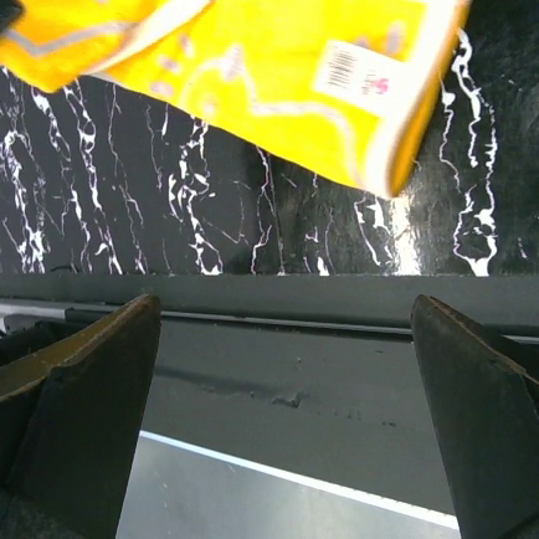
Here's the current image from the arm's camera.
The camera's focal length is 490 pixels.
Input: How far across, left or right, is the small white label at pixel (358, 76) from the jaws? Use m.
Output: 0.041 m to the right.
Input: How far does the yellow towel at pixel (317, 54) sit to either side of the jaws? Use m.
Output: 0.019 m to the right.
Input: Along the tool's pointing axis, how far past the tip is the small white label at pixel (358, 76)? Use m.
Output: 0.172 m.
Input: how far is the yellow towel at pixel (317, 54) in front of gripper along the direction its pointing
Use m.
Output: 0.195 m.
